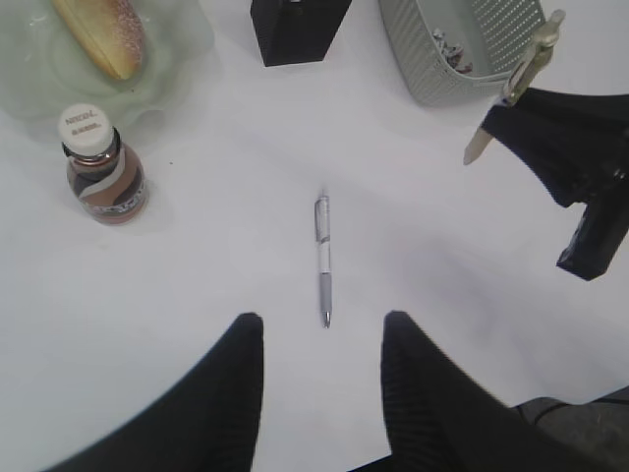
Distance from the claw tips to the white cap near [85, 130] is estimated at 26 centimeters.
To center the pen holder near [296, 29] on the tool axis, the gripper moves 2 centimeters left and 8 centimeters up.
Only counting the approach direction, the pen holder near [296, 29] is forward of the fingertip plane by 42 centimeters.
